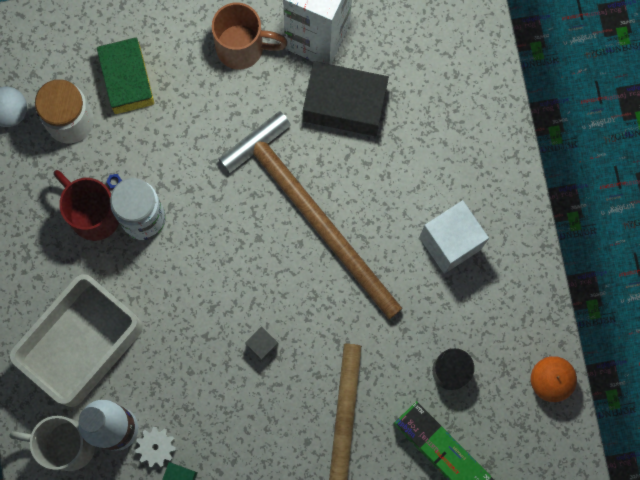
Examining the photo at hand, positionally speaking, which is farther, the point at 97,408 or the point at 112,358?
the point at 112,358

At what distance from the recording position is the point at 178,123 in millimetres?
2015

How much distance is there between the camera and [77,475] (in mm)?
1926

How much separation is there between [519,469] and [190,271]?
528 mm

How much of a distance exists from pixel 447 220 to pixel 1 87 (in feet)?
2.125

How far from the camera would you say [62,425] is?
6.343 feet

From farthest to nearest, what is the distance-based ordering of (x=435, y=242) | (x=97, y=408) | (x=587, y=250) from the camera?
(x=587, y=250) > (x=435, y=242) > (x=97, y=408)

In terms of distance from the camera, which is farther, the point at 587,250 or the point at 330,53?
the point at 587,250

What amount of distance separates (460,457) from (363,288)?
26.6 centimetres

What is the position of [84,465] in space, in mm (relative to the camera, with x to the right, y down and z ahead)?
(-319, 306, 1921)

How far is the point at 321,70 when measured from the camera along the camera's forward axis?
196.8 cm

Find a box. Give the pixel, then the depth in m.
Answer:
(344,98), 1.961 m

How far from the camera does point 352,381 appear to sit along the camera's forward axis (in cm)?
192.8

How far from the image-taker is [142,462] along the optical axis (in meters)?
1.926

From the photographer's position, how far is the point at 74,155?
6.580ft

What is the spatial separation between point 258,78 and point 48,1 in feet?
1.065

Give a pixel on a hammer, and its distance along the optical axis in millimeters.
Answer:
[307, 206], 1970 millimeters

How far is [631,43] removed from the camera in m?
2.734

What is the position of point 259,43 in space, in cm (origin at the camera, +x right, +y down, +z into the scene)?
(-8.4, -27.4, 197.7)
